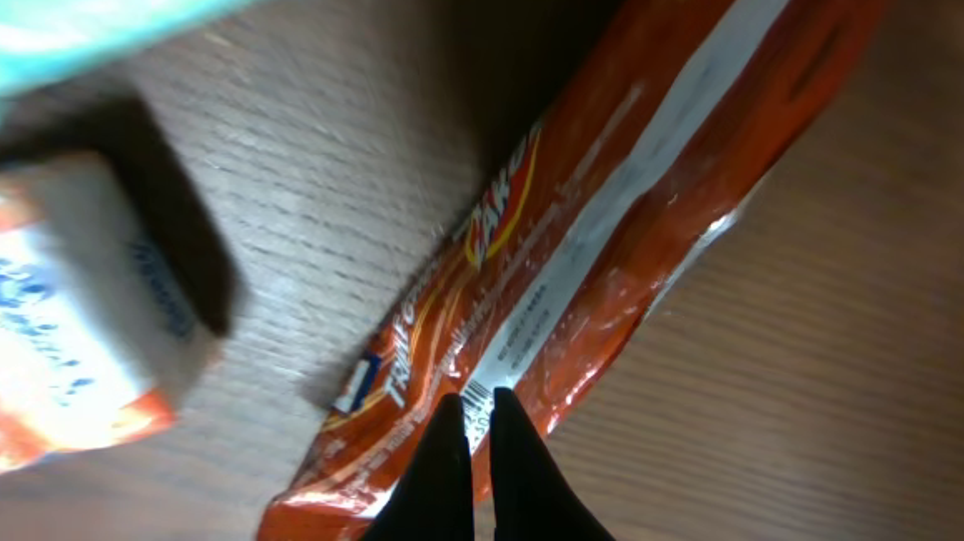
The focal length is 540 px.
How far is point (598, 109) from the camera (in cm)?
9.9
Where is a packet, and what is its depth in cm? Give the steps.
Location: (74, 343)
Opposite edges: (8, 171), (84, 448)
Size in the image = sqrt((84 - 8)^2 + (448 - 171)^2) = 287 px
Physical size: about 5.3 cm
Distance = focal length * physical size / size in the image = 540 * 5.3 / 287 = 10.0 cm
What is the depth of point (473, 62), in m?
0.106
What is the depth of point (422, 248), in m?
0.123
